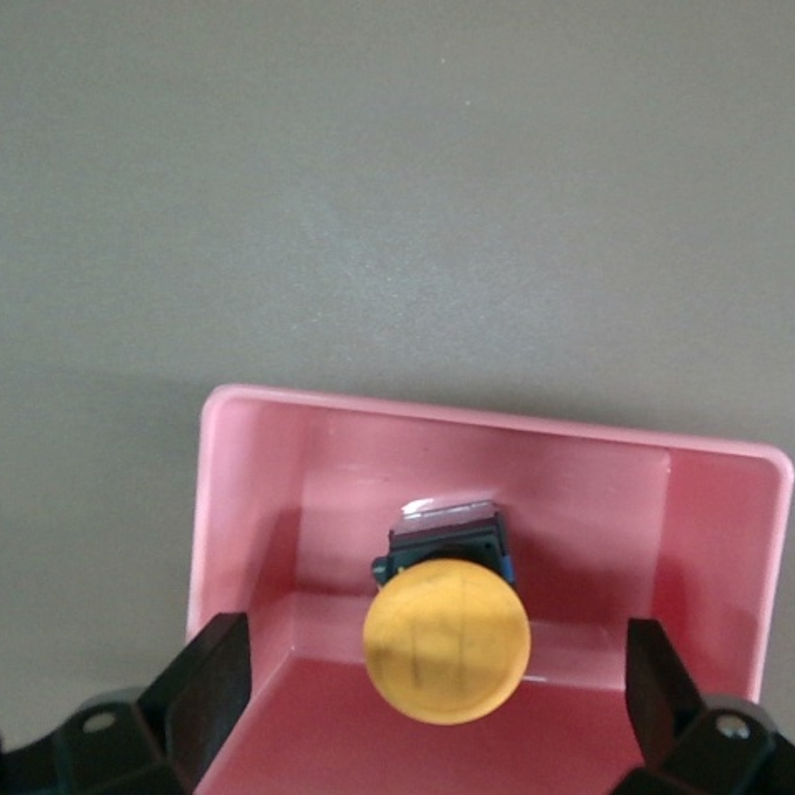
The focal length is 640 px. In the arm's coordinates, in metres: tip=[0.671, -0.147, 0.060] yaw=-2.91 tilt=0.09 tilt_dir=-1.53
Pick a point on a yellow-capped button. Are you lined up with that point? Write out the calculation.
Yellow-capped button: pixel (446, 638)
Going straight down, the gripper lands at: (444, 633)
Gap right in the picture ≈ 0.002 m
Gap up in the picture ≈ 0.007 m
Picture right, in the arm's axes = (cos(yaw), sin(yaw)) = (cos(-2.91), sin(-2.91)) = (-0.973, -0.230)
Picture up, in the arm's axes = (-sin(yaw), cos(yaw)) = (0.230, -0.973)
Move = gap right × picture right + gap up × picture up = 0.002 × (-0.973, -0.230) + 0.007 × (0.230, -0.973) = (0.000, -0.007) m
Goal = tip + move = (0.671, -0.147) + (0.000, -0.007) = (0.671, -0.154) m
Length of the move = √(0.000² + (-0.007)²) = 0.007 m
Lined up (within 0.02 m)? 0.007 < 0.02, so yes
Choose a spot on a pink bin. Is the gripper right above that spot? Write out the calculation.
Pink bin: pixel (244, 481)
Going straight down, the gripper lands at: (444, 633)
Gap right in the picture ≈ -0.053 m
Gap up in the picture ≈ 0.039 m
Picture right, in the arm's axes = (cos(yaw), sin(yaw)) = (cos(-2.91), sin(-2.91)) = (-0.973, -0.230)
Picture up, in the arm's axes = (-sin(yaw), cos(yaw)) = (0.230, -0.973)
Move = gap right × picture right + gap up × picture up = -0.053 × (-0.973, -0.230) + 0.039 × (0.230, -0.973) = (0.061, -0.026) m
Goal = tip + move = (0.671, -0.147) + (0.061, -0.026) = (0.732, -0.173) m
Length of the move = √(0.061² + (-0.026)²) = 0.066 m
Lined up (within 0.02 m)? 0.066 ≥ 0.02, so no
